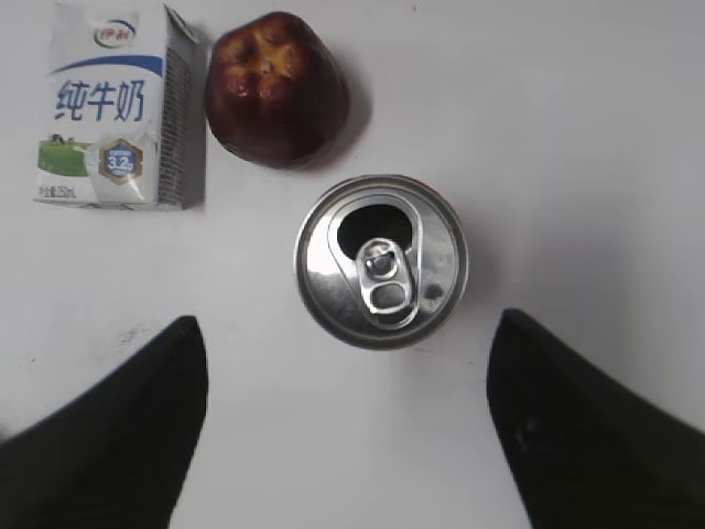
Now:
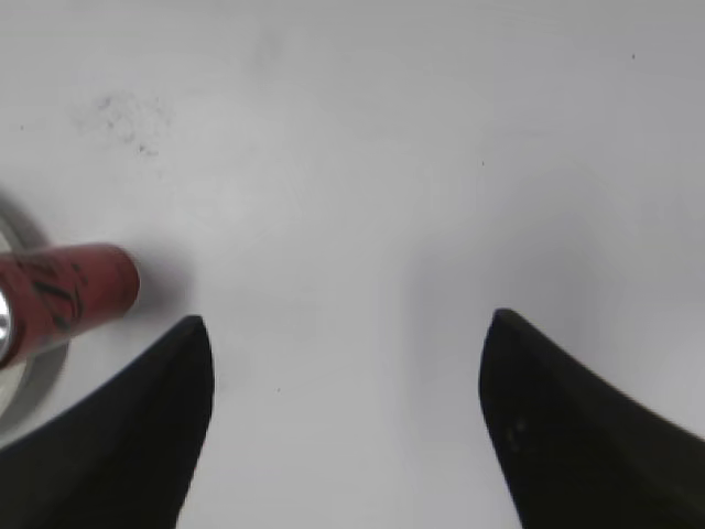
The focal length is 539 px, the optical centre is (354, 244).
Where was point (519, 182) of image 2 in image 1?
hidden
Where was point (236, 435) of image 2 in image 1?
out of view
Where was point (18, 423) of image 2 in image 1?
out of view
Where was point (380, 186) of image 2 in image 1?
[457, 453]
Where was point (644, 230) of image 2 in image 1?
out of view
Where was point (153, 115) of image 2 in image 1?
hidden
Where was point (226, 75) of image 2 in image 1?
[275, 311]
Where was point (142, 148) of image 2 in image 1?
hidden
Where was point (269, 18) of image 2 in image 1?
hidden
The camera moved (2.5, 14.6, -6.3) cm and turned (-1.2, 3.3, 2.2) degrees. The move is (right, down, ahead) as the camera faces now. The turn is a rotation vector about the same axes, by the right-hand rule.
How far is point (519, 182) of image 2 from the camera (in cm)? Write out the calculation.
In image 1: hidden, so can't triangulate
Estimated depth ≈ 36.7 cm
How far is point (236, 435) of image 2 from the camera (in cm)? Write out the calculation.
In image 1: out of view, so can't triangulate
Estimated depth ≈ 37.3 cm
